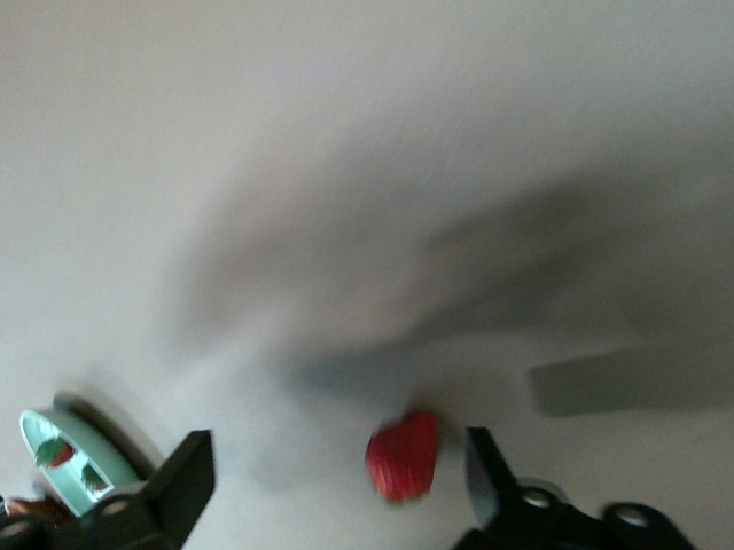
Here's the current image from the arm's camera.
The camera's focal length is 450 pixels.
Query: Would the red strawberry at 404,449 be narrow enough for fingers opened to 4.8 cm?
A) Yes
B) No
Result: A
Query: Horizontally in the photo, is the path from the pale mint-green plate at 116,474 to the red strawberry at 404,449 to the right or to the left?
A) right
B) left
Result: A
Query: With respect to the camera, is the red strawberry at 404,449 moved farther or closer when it's brought to the pale mint-green plate at 116,474?
A) closer
B) farther
Result: B
